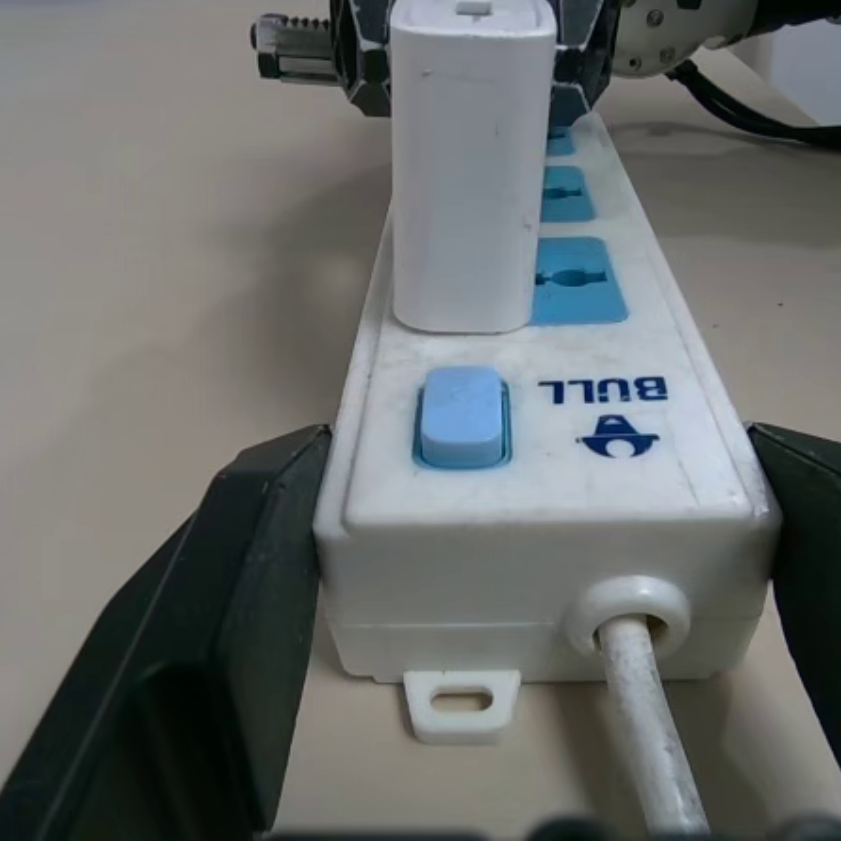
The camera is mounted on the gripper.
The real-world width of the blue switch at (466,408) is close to 1.2 cm.
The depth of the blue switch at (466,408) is 9.8 cm.
